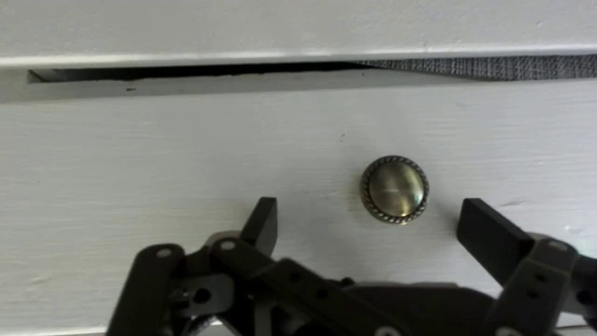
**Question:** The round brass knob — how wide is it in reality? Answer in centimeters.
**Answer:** 3.1 centimeters

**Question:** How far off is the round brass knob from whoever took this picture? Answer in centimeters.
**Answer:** 15.2 centimeters

